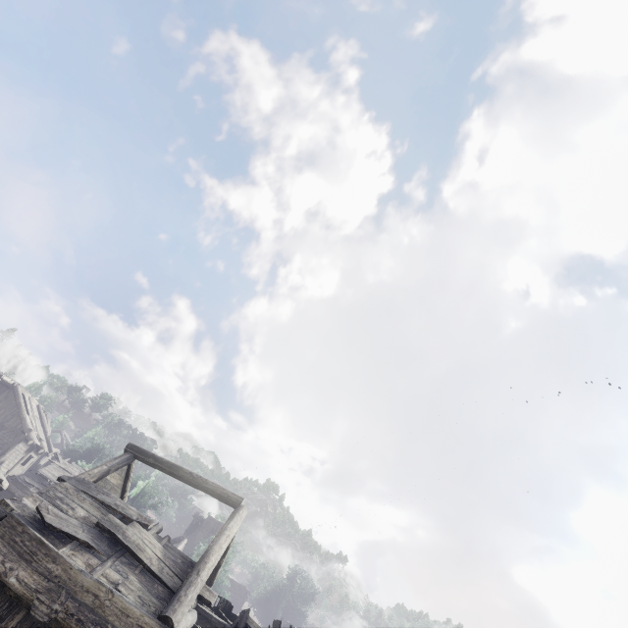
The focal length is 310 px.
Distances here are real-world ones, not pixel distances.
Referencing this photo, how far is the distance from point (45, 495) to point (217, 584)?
1400 inches

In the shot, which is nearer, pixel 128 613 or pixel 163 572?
pixel 128 613

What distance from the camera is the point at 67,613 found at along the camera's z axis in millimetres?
6098

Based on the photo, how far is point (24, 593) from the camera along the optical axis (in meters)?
6.16

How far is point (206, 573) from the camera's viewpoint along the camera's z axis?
7938mm

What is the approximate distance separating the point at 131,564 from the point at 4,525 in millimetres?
2836

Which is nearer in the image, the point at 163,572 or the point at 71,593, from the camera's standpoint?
the point at 71,593

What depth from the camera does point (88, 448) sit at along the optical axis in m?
42.9

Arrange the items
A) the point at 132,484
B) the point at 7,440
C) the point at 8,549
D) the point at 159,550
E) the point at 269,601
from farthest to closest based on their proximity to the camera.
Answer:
the point at 269,601
the point at 132,484
the point at 7,440
the point at 159,550
the point at 8,549

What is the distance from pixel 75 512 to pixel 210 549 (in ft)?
11.9

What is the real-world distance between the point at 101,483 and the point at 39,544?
14.2 ft

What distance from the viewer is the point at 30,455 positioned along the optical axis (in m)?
31.1

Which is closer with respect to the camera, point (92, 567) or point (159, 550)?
point (92, 567)

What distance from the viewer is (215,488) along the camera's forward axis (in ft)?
38.1

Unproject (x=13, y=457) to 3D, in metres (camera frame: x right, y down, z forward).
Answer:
(-27.30, 13.05, 28.50)

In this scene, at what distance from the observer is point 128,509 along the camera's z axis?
890cm

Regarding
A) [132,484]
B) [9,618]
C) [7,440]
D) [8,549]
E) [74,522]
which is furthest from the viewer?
[132,484]

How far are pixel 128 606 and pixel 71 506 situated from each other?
3214mm

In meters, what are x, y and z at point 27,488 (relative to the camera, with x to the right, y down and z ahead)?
(-22.42, 13.65, 24.61)

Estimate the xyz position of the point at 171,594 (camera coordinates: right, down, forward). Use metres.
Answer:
(-3.31, 6.50, 7.29)

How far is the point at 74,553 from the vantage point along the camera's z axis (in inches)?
275

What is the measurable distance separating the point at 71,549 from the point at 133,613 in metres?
2.08

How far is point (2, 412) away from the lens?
29.4 metres
